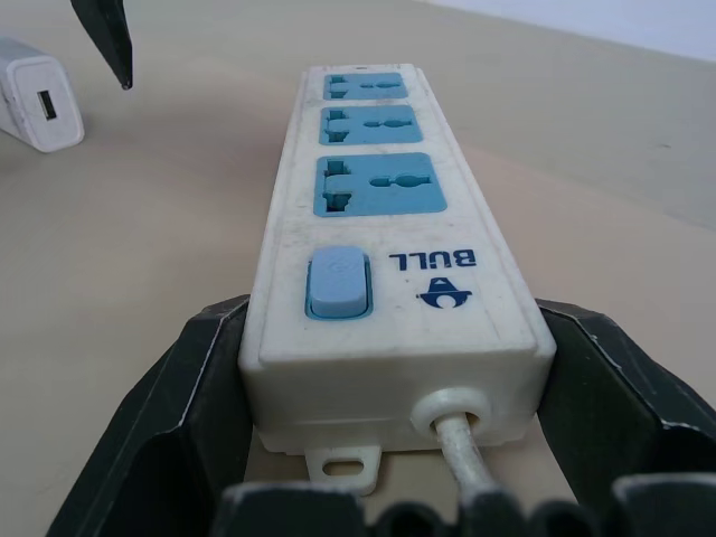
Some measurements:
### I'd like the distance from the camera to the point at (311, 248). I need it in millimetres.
94mm

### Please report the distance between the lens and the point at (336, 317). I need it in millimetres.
78mm

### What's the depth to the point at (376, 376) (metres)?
0.075m

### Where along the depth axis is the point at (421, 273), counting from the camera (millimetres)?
87mm

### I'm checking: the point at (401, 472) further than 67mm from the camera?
yep

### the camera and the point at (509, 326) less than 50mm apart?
nope

